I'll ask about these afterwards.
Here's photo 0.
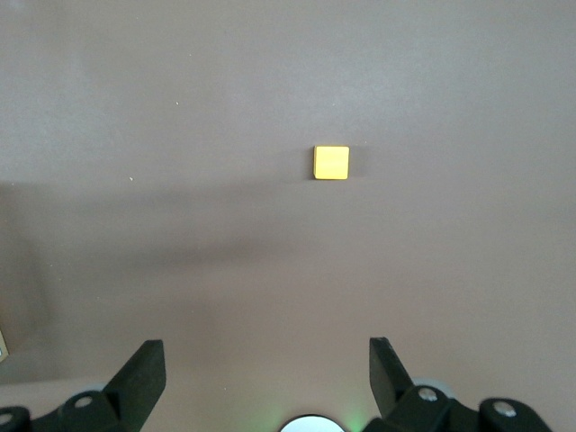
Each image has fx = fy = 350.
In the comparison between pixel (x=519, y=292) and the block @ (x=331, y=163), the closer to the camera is the block @ (x=331, y=163).
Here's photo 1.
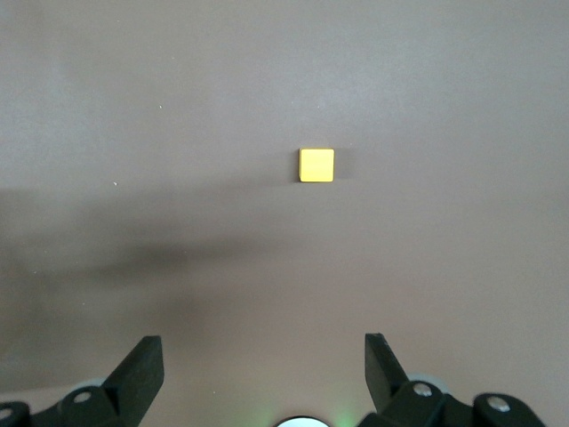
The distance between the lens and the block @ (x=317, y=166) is 53.4 cm.
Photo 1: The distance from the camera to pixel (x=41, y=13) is 51.5 cm.
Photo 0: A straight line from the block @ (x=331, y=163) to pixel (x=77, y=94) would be 42.5 cm long.
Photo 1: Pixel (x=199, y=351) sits 65.8 cm from the camera.
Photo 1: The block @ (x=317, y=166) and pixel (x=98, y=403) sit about 46.4 cm from each other.
